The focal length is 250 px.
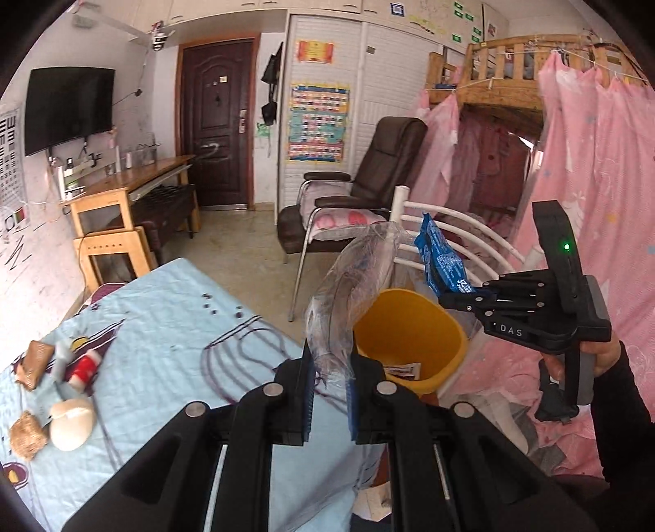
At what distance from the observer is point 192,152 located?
2.182 metres

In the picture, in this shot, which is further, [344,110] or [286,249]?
[344,110]

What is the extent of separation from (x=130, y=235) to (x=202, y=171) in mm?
1569

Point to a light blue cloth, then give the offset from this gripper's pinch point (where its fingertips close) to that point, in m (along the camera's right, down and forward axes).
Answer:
(163, 327), offset (-0.202, 0.024, 0.125)

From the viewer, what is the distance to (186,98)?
1.806 m

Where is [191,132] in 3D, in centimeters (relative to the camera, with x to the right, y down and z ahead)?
(-147.2, -156.3, 205.8)

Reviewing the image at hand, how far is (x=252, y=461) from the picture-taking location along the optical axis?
0.046 meters

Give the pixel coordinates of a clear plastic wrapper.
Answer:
(351, 286)

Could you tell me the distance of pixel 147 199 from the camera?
146.8cm

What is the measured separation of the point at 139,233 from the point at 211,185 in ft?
5.064

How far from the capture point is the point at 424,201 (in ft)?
3.808

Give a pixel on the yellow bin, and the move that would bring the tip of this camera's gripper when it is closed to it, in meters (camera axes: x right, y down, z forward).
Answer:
(409, 327), offset (0.188, 0.079, 0.430)

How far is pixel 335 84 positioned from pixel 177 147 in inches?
68.19

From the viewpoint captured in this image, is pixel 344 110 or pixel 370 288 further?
pixel 344 110

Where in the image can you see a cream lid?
(71, 423)

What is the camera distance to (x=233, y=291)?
4.885 feet

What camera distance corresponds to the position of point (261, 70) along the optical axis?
5.805 ft

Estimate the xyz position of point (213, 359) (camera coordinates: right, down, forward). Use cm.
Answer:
(-12.0, 8.3, 23.3)

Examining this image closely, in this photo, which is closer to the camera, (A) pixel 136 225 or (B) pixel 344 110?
(A) pixel 136 225

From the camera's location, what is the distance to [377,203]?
3.627ft

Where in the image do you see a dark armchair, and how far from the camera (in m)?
(368, 184), 1.273 m

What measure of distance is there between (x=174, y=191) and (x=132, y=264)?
76.1cm

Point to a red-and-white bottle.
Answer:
(85, 366)
